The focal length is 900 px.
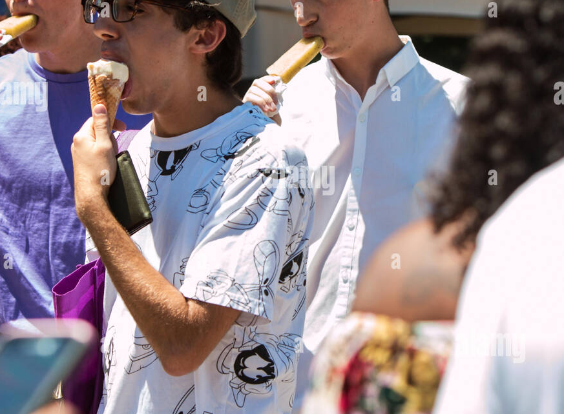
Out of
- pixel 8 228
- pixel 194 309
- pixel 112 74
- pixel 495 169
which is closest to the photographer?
pixel 495 169

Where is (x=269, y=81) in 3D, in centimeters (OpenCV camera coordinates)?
(-4, -40, 286)

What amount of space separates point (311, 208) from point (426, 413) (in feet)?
4.03

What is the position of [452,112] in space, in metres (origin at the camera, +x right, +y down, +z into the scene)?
(0.58, -0.32, 3.07)

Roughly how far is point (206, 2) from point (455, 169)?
1.41 m

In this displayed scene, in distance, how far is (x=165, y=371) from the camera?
2007 mm

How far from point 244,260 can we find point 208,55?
694 millimetres

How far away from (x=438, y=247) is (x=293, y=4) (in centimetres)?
229

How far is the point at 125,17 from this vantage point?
7.80 ft

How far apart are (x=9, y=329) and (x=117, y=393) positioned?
2.52 feet

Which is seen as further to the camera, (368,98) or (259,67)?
(259,67)

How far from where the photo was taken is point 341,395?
107 cm

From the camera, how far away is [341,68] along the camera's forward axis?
3208 millimetres

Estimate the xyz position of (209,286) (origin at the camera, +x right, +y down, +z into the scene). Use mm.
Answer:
(-159, 176, 1991)

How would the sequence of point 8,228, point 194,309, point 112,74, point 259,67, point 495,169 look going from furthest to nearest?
point 259,67
point 8,228
point 112,74
point 194,309
point 495,169

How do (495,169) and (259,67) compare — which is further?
(259,67)

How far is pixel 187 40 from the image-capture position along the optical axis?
2.40 m

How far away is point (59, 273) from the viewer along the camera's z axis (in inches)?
110

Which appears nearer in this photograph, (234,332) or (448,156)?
(448,156)

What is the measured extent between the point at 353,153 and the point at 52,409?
2.05 metres

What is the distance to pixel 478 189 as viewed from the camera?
1100 mm

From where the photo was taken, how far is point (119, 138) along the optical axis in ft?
8.66

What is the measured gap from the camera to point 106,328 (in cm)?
226
